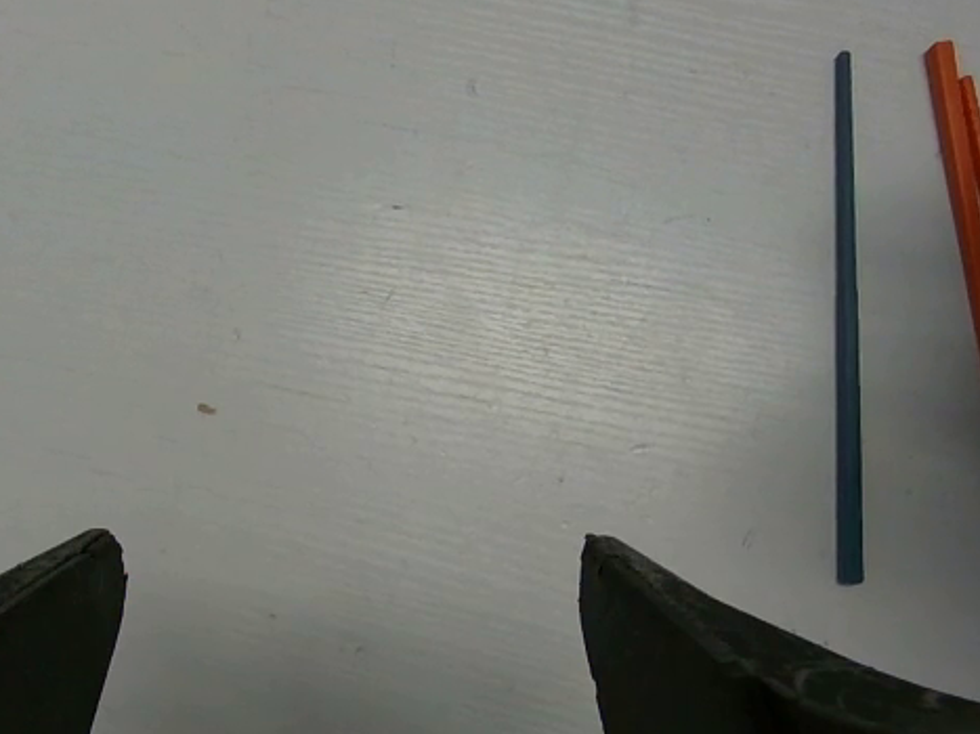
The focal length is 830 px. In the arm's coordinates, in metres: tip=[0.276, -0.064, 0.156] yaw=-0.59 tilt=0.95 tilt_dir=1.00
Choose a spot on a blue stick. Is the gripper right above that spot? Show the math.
Blue stick: pixel (846, 330)
Going straight down, the gripper lands at: (379, 533)
Gap right in the picture ≈ 0.164 m
Gap up in the picture ≈ 0.071 m
Picture right, in the arm's axes = (cos(yaw), sin(yaw)) = (cos(-0.59), sin(-0.59)) = (0.831, -0.556)
Picture up, in the arm's axes = (-sin(yaw), cos(yaw)) = (0.556, 0.831)
Move = gap right · picture right + gap up · picture up = 0.164 · (0.831, -0.556) + 0.071 · (0.556, 0.831) = (0.176, -0.032) m
Goal = tip + move = (0.276, -0.064) + (0.176, -0.032) = (0.452, -0.096) m
Distance to move = √(0.176² + (-0.032)²) = 0.179 m
Lined up (within 0.02 m)? 0.179 ≥ 0.02, so no
